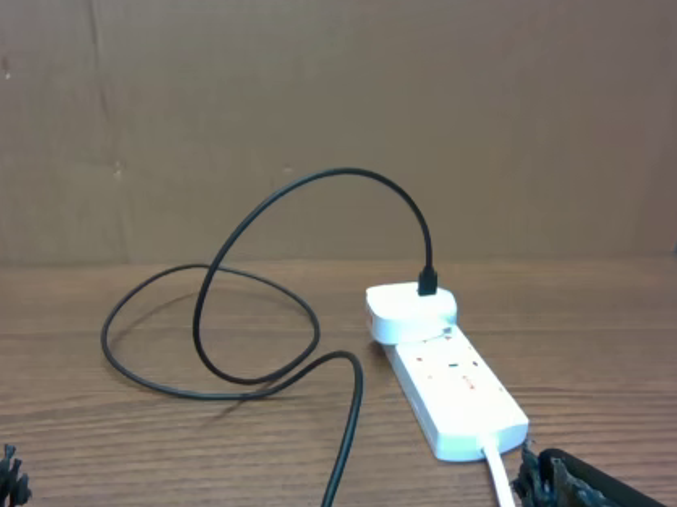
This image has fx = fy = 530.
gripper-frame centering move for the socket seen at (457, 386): Right: 5 inches, then down: 6 inches.
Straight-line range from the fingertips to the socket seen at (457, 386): 12 inches.
